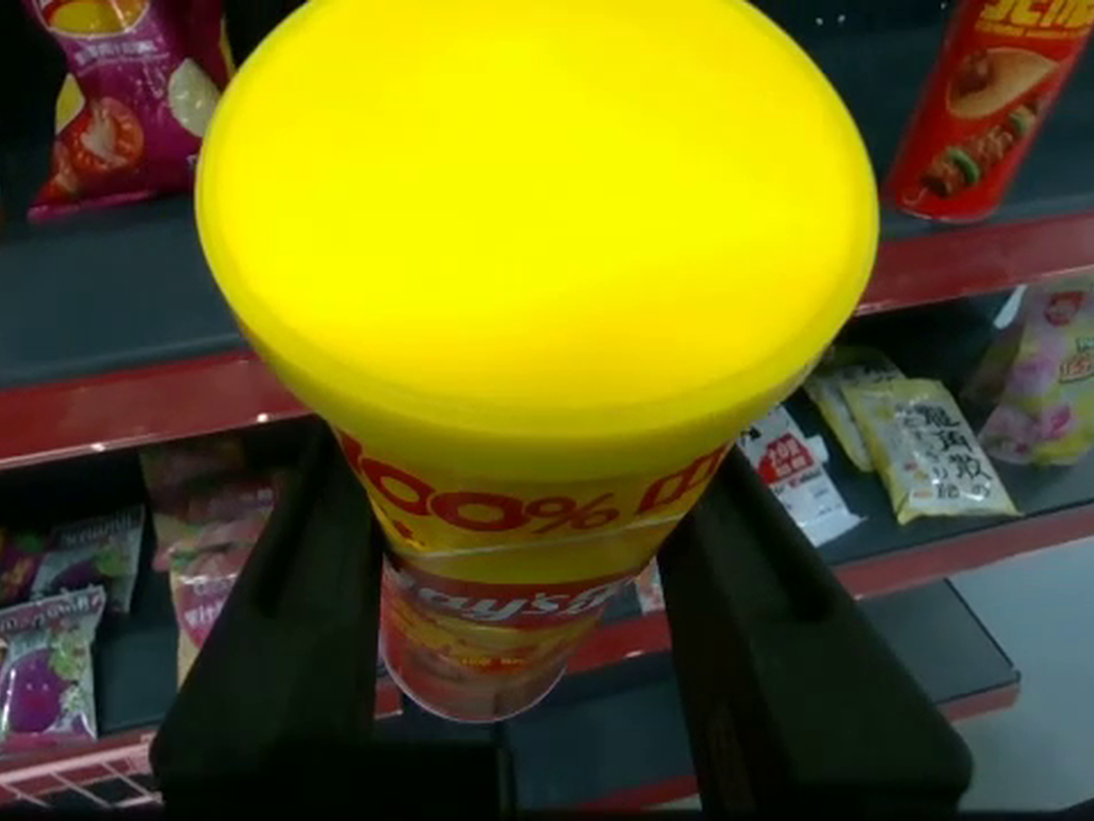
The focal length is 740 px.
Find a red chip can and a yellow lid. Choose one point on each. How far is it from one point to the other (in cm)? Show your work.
Red chip can: pixel (1017, 37), depth ≈ 38.3 cm
Yellow lid: pixel (536, 206), depth ≈ 6.4 cm
Difference in the image plane ≈ 34.3 cm
Depth difference = 38.3 - 6.4 = 31.9 cm
Distance = √(difference in the image plane² + depth difference²) = √(34.3² + 31.9²) = 46.8 cm
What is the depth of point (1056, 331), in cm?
75.6
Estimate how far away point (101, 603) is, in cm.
71.8
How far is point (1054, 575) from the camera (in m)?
1.31
